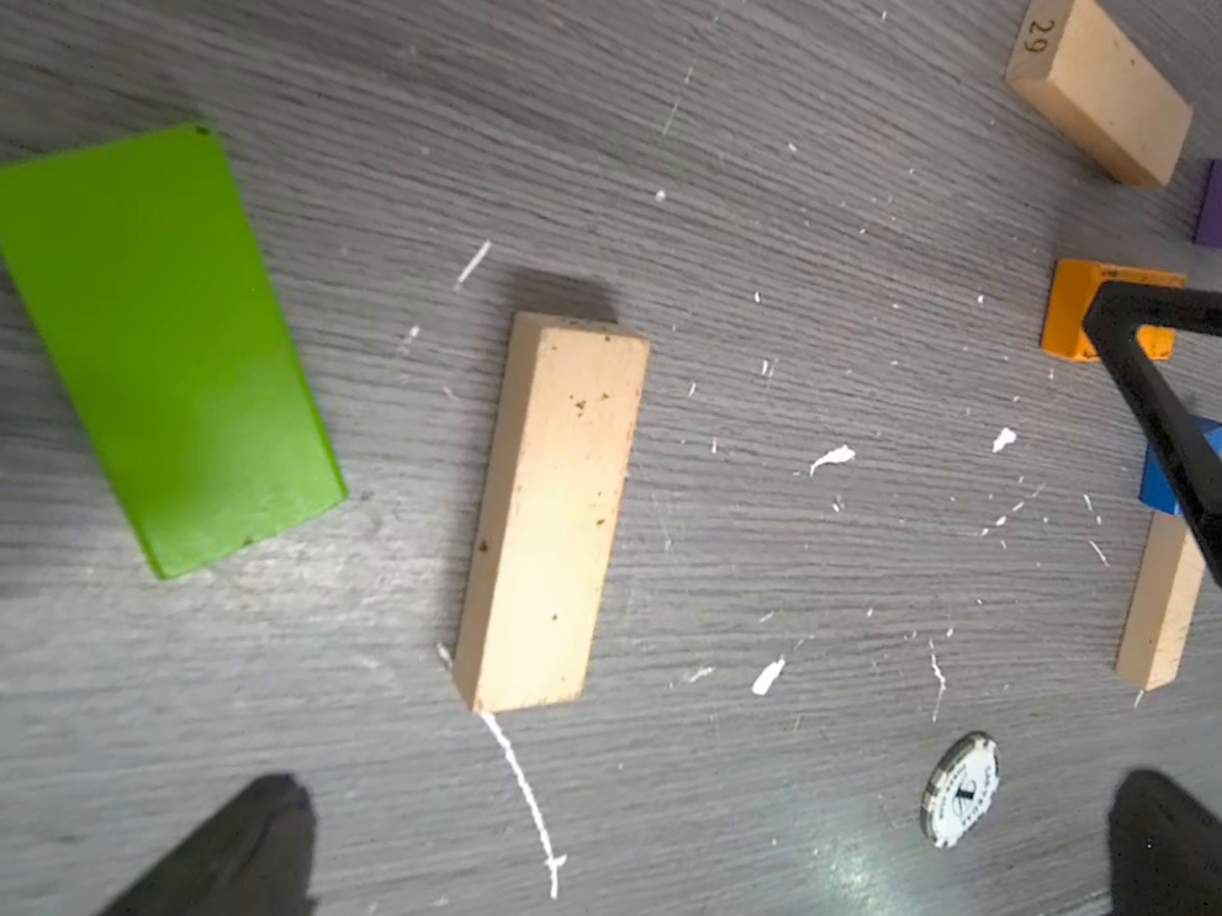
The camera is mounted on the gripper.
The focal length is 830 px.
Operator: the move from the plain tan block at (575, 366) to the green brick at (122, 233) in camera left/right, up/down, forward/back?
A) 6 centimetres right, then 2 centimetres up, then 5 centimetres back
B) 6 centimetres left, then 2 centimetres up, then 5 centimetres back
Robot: B)
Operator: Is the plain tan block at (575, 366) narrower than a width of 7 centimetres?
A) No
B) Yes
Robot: B)
